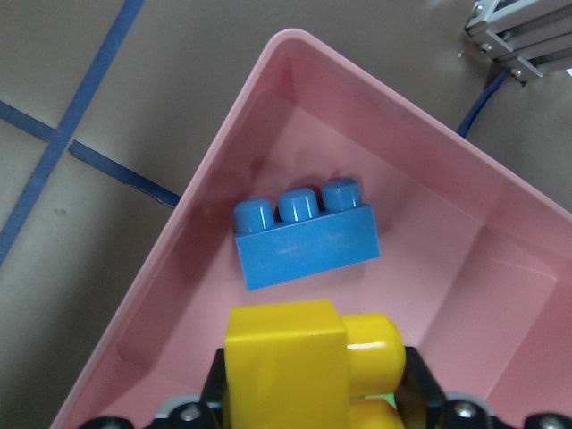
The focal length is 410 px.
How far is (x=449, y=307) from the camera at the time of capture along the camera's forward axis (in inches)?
13.47

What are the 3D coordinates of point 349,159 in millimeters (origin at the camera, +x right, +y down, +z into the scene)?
(45, -42, 307)

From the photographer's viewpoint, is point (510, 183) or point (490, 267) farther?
point (490, 267)

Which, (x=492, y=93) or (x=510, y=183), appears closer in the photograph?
(x=510, y=183)

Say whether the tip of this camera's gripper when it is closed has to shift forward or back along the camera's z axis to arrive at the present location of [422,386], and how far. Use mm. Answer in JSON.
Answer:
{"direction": "back", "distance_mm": 32}

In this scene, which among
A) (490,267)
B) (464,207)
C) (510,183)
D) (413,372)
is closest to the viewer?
(413,372)

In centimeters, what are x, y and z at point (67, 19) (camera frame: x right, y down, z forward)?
(-14.0, -12.5, 26.3)

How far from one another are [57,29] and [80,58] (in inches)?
0.86

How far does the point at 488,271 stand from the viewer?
34.4cm

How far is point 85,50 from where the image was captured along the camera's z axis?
10.51 inches

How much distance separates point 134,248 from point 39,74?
12.7 cm

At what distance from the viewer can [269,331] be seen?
5.73 inches

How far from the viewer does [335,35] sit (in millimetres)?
294

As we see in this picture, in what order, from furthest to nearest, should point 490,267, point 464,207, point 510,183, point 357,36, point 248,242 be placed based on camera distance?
point 490,267 > point 464,207 > point 357,36 > point 248,242 > point 510,183

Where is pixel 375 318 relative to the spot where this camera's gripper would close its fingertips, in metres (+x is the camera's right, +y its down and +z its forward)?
(0.022, -0.017, 0.004)

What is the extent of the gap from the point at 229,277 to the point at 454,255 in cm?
18.1

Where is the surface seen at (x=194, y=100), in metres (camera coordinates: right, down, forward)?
(-0.064, -0.079, 0.283)

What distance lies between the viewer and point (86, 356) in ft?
0.971

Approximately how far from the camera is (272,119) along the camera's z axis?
29.2 centimetres

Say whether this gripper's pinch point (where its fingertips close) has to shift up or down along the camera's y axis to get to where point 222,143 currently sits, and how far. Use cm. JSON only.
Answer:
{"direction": "up", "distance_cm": 9.1}

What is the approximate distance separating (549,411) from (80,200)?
38.0 cm

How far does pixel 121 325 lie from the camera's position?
8.05 inches

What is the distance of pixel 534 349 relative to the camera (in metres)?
0.346

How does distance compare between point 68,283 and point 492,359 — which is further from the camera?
point 492,359

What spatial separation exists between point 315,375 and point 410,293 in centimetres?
20.9

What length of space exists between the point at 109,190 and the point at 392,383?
0.735ft

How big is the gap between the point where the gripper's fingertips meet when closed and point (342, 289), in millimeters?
165
